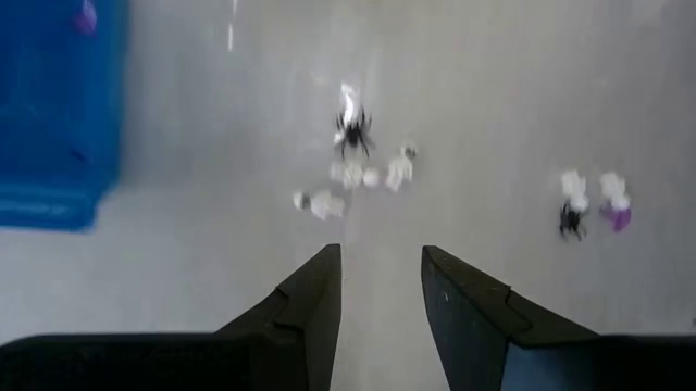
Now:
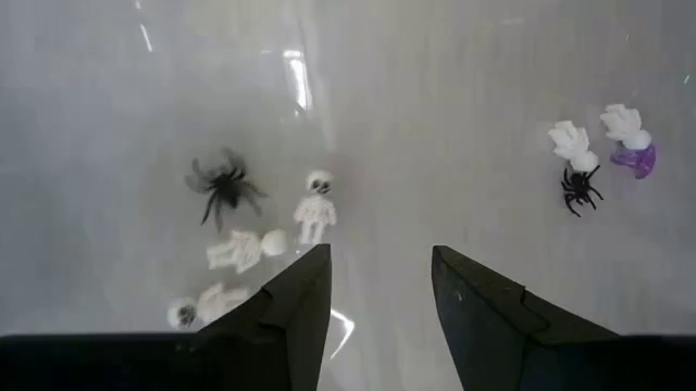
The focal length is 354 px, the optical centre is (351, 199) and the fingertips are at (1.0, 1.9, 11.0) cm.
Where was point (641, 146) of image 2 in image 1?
[622, 207]
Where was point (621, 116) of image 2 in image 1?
[613, 181]
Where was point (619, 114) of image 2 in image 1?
[611, 179]
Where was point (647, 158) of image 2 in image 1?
[625, 217]
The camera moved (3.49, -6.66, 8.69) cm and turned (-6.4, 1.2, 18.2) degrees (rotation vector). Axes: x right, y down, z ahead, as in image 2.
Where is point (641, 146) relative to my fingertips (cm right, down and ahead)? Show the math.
Same point in image 1: (622, 207)
Lens distortion: small
Corrected for the turn = (622, 207) rotated by (6.4, -1.2, -18.2) degrees = (598, 84)
Parallax in y = 84 - 146 = -62 px
Pixels from centre = 84 - 199 = -115 px
Depth = (focal length * move down - pixels from centre * move ahead) / parallax = (354 * (-6.66) - (-115) * 8.69) / (-62) = (-2357.64 - (-999.35)) / (-62) = -1358.29 / (-62) = 21.9 cm
Right of the camera ~ 18.2 cm
Down from the camera ~ -3.4 cm
From the fingertips = (right, down, depth) - fingertips = (18.2, -3.4, 21.9) - (1.0, 1.9, 11.0) = (17.2, -5.3, 10.9) cm
If I closed now, would that point be between the fingertips? no
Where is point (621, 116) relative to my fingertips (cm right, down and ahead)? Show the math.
Same point in image 1: (613, 181)
Lens distortion: small
Corrected for the turn = (613, 181) rotated by (6.4, -1.2, -18.2) degrees = (583, 61)
Parallax in y = 61 - 116 = -55 px
Pixels from centre = 61 - 199 = -138 px
Depth = (focal length * move down - pixels from centre * move ahead) / parallax = (354 * (-6.66) - (-138) * 8.69) / (-55) = (-2357.64 - (-1199.22)) / (-55) = -1158.42 / (-55) = 21.1 cm
Right of the camera ~ 16.4 cm
Down from the camera ~ -5.0 cm
From the fingertips = (right, down, depth) - fingertips = (16.4, -5.0, 21.1) - (1.0, 1.9, 11.0) = (15.4, -6.9, 10.1) cm
If I closed now, would that point be between the fingertips? no
